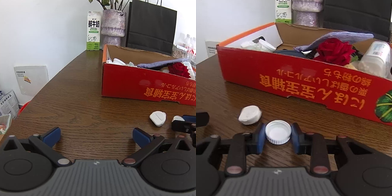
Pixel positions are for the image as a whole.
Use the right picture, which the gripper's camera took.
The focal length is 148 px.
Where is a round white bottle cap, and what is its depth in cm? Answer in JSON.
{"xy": [278, 131], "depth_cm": 14.9}
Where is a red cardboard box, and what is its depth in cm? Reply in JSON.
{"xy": [317, 85], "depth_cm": 18.6}
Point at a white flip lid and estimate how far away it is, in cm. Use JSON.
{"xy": [250, 114], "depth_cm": 18.4}
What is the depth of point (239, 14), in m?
0.81
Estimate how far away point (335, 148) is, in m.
0.09
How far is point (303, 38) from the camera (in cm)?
38.4
